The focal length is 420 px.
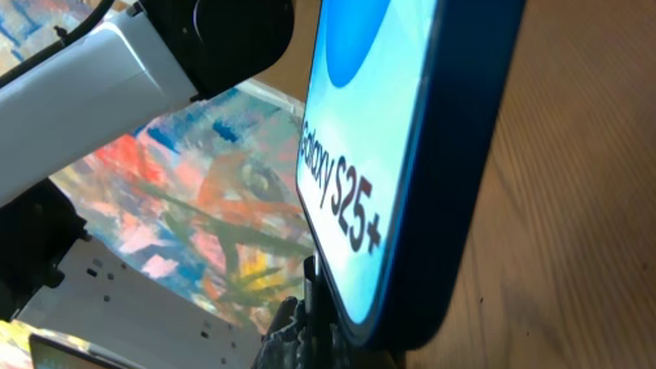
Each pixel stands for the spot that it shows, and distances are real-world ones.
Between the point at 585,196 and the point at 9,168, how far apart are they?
40.6cm

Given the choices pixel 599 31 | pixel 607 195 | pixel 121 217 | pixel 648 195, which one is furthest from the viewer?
pixel 121 217

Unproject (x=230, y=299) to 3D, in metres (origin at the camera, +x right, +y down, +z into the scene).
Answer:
(-0.329, 0.387, 1.418)

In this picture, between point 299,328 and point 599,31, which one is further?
point 599,31

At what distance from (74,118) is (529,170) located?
0.384 meters

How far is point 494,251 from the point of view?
0.414 m

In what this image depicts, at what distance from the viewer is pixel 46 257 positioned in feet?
0.969

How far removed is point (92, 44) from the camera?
0.201m

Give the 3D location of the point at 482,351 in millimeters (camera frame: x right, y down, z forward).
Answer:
(135, 146, 378)

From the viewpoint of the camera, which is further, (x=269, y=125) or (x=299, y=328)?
(x=269, y=125)

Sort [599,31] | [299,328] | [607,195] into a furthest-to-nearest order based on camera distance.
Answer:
[599,31], [607,195], [299,328]

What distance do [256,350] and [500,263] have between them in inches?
9.31

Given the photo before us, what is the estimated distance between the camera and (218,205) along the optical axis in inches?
43.35

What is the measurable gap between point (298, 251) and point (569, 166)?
905 mm

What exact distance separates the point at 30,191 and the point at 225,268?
1.045m

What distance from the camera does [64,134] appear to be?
0.738 ft

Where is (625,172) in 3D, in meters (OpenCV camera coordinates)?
(0.221, -0.009, 0.321)

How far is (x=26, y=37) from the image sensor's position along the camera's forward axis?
0.802 metres

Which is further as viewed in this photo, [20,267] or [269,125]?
[269,125]

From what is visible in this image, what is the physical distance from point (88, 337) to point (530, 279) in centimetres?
35.2

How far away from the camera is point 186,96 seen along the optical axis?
21.0 centimetres

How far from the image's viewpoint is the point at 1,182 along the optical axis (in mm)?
239

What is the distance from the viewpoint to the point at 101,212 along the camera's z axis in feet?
3.799
